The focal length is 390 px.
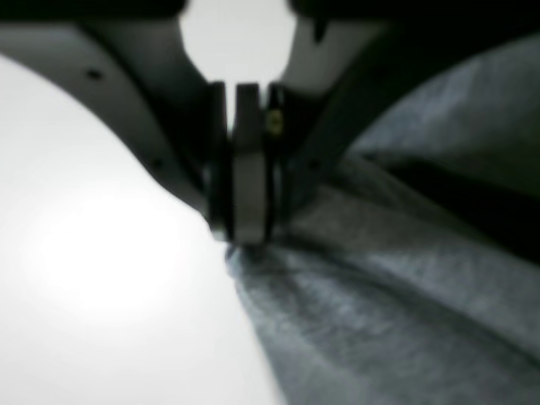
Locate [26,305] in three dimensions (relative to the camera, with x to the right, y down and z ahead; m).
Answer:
(-0.142, 0.060, 0.223)

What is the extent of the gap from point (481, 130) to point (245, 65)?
0.394ft

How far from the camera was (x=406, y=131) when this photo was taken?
18.0 cm

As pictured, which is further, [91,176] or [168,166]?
[91,176]

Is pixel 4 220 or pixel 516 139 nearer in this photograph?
pixel 516 139

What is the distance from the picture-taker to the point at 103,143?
23.0cm

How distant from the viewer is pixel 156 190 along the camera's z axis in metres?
0.217

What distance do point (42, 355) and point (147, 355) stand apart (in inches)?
2.55

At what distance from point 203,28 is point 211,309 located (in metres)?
0.161

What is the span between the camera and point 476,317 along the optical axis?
15.6 cm

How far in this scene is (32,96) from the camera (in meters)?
0.247

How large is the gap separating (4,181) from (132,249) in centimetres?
10.5

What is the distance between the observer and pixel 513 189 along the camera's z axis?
6.65 inches

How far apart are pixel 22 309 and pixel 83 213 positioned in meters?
0.065

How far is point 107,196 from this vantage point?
0.224 metres

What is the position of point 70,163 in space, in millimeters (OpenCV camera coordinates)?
(-123, -24, 233)

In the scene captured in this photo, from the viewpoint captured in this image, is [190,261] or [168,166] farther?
[190,261]

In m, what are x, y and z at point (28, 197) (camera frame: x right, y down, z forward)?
(-0.150, -0.003, 0.235)

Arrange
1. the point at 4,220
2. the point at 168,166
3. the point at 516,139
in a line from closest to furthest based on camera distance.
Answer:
the point at 168,166
the point at 516,139
the point at 4,220

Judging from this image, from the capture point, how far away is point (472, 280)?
0.507ft

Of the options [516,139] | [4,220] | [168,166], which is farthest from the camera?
[4,220]

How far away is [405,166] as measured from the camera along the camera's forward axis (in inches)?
7.08

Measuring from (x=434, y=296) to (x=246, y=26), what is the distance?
0.168 meters
